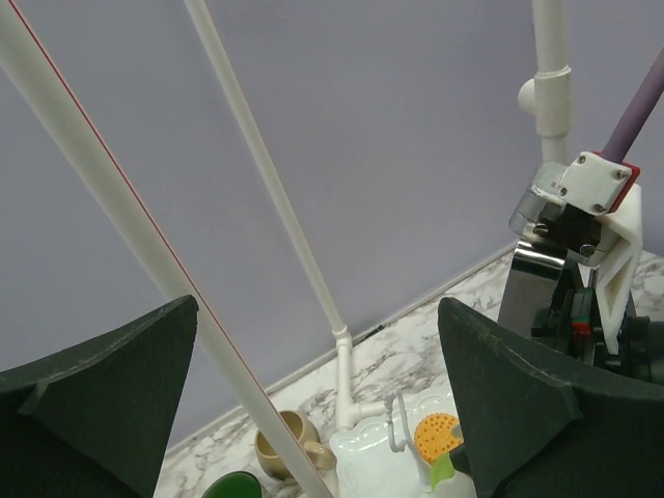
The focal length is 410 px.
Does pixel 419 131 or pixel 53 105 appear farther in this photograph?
pixel 419 131

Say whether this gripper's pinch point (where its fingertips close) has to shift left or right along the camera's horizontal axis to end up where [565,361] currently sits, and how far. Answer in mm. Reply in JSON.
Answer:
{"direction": "right", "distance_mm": 57}

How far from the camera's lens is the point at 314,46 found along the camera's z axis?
640 mm

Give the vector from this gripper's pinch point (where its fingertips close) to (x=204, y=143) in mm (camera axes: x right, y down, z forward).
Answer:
(-197, -191, 483)

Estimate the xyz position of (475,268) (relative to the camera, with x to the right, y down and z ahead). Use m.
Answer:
(0.325, 0.033, 0.941)

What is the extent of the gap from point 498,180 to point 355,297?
407mm

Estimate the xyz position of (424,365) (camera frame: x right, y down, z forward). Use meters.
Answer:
(0.168, 0.210, 0.763)

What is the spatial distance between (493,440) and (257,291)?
692 millimetres

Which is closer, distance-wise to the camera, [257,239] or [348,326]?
[257,239]

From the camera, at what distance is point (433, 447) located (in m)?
0.35

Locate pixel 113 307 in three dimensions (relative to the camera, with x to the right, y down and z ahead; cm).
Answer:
(-37.1, 9.0, 67.5)

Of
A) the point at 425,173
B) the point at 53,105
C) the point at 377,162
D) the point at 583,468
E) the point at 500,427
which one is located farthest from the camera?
the point at 425,173

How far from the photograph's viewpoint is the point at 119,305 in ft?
2.22

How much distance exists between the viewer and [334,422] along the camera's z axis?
724mm

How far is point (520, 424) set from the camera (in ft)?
0.28

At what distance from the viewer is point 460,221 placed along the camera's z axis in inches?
35.08

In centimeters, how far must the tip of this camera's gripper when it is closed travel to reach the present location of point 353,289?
70.1

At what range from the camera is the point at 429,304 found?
2.938ft

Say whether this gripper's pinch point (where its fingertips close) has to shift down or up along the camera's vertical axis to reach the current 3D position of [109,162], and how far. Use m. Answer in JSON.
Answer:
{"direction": "up", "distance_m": 0.079}

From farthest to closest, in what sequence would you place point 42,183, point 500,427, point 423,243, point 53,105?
point 423,243 → point 42,183 → point 53,105 → point 500,427

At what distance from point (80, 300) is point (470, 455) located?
700mm

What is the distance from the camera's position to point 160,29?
555mm

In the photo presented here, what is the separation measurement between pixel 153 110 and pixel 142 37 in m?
0.10

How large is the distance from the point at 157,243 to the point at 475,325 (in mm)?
252

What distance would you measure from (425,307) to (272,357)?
0.34 meters

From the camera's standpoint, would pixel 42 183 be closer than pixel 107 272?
Yes

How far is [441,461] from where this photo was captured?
33.4 centimetres
